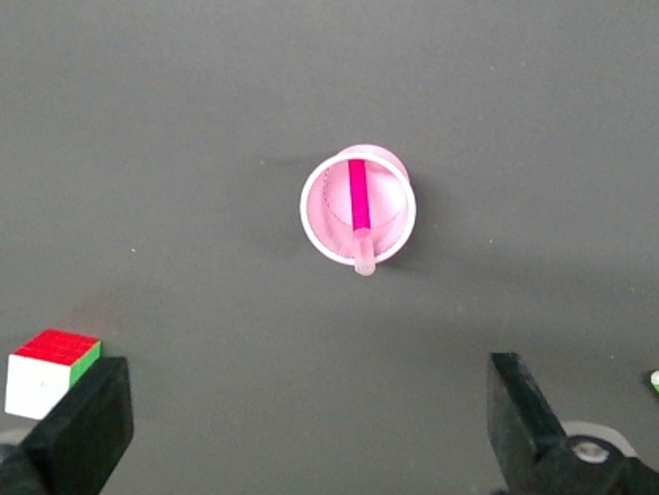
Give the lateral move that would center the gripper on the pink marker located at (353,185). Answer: right: 1.3 cm
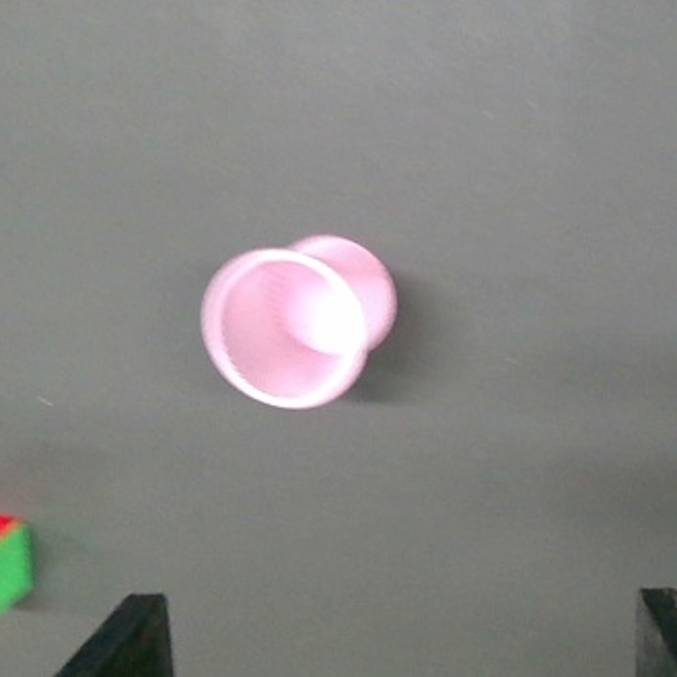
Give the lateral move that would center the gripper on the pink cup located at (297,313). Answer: left: 9.8 cm
